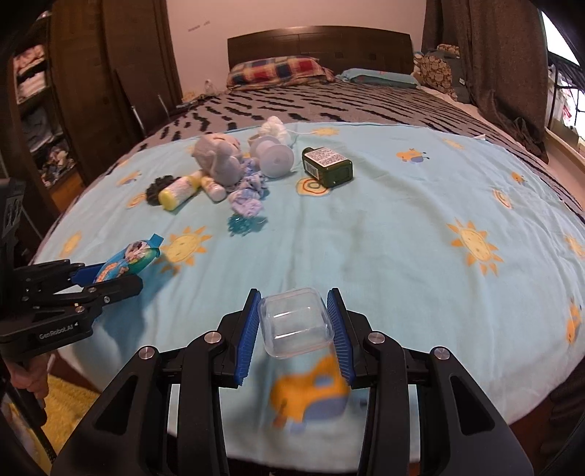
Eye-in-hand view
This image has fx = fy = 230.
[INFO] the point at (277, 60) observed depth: 112.8 centimetres.
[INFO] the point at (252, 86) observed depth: 119.3 centimetres.
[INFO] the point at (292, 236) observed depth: 20.3 centimetres.
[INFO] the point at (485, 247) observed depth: 15.4 centimetres.
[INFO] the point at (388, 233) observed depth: 18.5 centimetres.
